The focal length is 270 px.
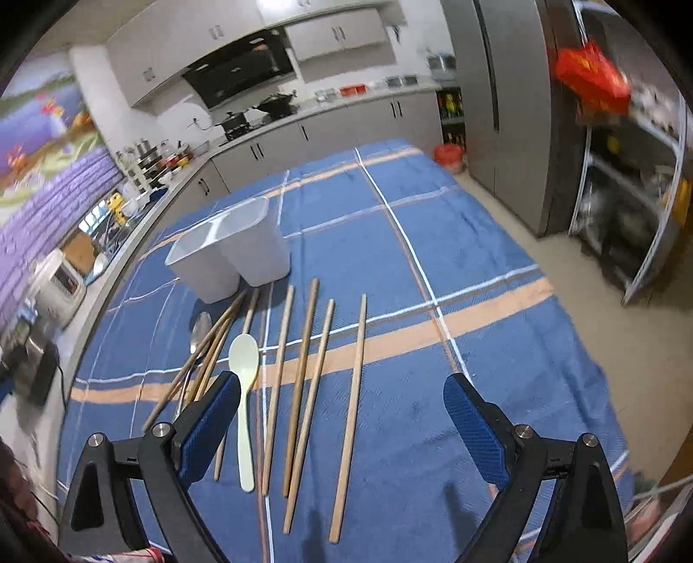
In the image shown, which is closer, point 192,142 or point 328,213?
point 328,213

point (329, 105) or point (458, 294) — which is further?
point (329, 105)

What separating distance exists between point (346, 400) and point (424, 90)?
236.8 cm

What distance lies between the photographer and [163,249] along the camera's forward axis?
0.56 meters

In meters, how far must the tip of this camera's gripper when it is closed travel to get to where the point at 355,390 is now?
0.10

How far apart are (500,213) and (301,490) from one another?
181.6 cm

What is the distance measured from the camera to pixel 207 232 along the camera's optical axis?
1.098 ft

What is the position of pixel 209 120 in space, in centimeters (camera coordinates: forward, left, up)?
(194.7, 131.1, 177.2)

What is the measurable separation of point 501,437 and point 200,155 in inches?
107.96

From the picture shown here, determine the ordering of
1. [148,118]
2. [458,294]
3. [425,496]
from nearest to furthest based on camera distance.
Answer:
[425,496], [458,294], [148,118]

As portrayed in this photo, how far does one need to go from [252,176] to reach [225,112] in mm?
849

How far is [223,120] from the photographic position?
1.98 metres

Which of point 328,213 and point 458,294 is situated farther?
point 328,213

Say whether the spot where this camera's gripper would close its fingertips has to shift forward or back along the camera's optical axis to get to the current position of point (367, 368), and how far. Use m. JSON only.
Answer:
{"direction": "forward", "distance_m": 0.099}

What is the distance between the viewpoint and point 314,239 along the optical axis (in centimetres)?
37.9

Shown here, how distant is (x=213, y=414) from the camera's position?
3.17 inches

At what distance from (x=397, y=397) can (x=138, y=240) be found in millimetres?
1285

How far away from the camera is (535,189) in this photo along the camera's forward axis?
108.7cm

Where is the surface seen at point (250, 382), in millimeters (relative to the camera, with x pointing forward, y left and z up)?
(247, 92, -83)

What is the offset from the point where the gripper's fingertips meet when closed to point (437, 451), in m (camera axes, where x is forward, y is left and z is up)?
(0.036, -0.069, -0.076)

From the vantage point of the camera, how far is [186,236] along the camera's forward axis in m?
0.33

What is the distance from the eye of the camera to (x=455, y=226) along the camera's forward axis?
31.5cm

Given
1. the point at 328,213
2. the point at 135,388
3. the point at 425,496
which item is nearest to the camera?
the point at 425,496

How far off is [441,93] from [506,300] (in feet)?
7.78

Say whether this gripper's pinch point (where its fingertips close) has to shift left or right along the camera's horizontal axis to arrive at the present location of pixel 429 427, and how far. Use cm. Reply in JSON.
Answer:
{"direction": "right", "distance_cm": 6.5}

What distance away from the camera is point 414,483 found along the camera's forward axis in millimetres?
154

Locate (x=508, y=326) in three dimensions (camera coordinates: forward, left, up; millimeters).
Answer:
(209, -152, -25)
